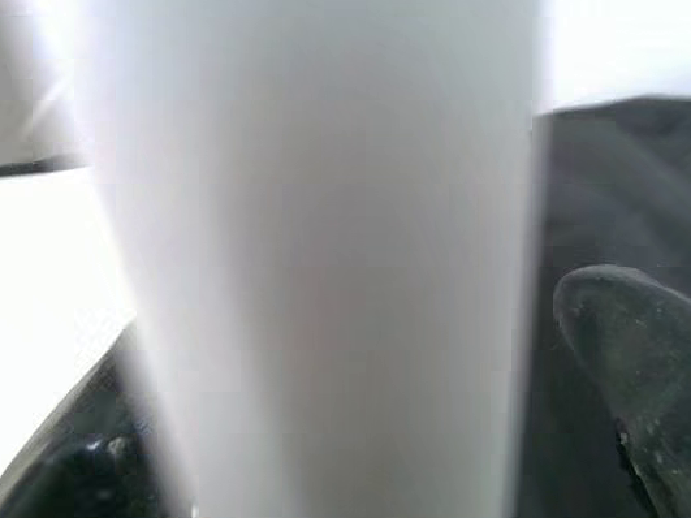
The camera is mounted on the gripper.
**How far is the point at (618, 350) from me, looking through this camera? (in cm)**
7.8 centimeters.

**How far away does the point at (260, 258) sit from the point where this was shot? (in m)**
0.074 meters.

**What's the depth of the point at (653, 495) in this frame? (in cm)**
7.1 centimeters.

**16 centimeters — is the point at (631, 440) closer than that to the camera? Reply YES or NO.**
YES.

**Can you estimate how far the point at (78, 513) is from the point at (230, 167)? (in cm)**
5.1 centimeters.

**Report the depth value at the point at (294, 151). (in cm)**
7.8 centimeters.

